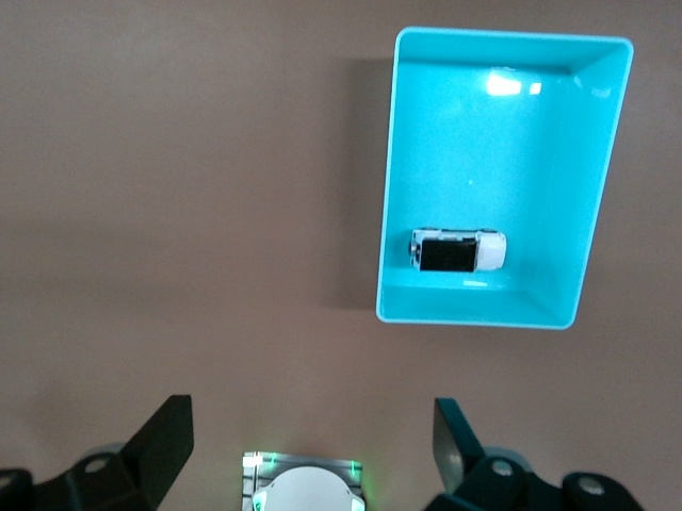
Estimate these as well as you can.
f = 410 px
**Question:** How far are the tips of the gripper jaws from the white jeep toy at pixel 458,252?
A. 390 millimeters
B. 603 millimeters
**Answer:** A

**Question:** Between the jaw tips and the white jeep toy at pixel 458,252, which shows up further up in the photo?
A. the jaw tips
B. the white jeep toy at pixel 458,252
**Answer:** B

